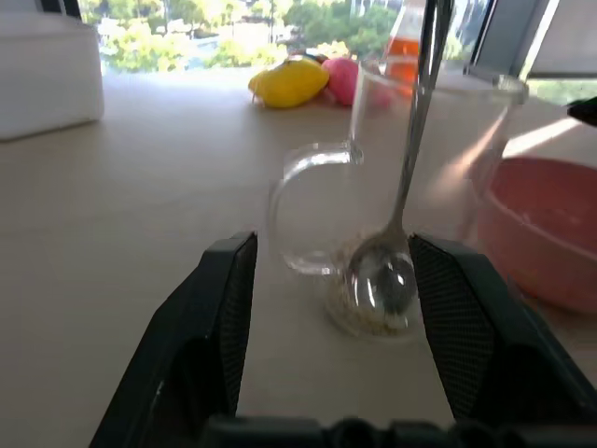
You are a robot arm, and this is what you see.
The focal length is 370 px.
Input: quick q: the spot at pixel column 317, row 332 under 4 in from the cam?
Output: No
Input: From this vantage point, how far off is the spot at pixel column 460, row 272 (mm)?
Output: 74 mm
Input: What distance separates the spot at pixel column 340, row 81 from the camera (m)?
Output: 0.515 m
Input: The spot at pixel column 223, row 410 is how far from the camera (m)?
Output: 0.069 m
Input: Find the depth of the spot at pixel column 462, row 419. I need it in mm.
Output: 71 mm
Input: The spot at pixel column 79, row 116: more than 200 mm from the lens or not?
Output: Yes
